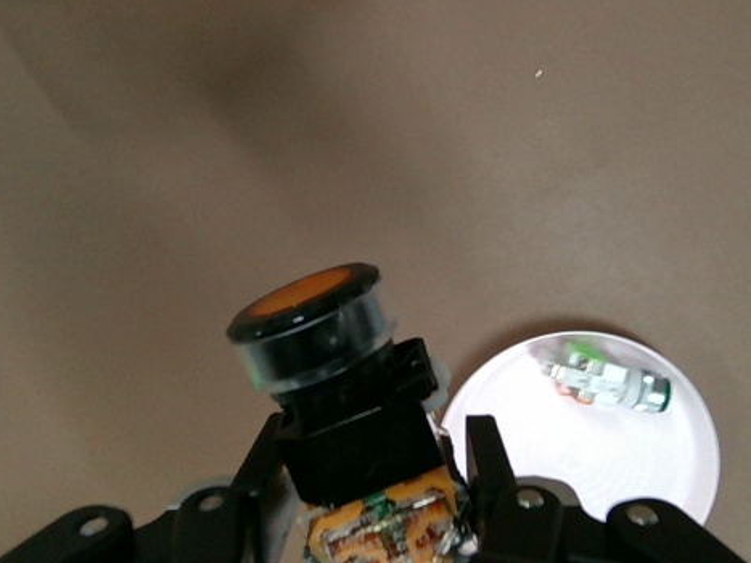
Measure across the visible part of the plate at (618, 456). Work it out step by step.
Physical size: about 17.2 cm
Edges: (468, 380), (719, 464)
Size in pixels = sqrt((719 - 468)^2 + (464 - 380)^2) = 265 px
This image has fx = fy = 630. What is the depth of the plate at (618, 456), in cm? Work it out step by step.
Depth = focal length * physical size / size in pixels = 630 * 17.2 / 265 = 40.9 cm
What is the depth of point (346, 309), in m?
0.126
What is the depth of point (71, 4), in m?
0.416
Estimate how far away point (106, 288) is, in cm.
43.3
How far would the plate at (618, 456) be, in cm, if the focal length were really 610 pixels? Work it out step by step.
Depth = focal length * physical size / size in pixels = 610 * 17.2 / 265 = 39.6 cm
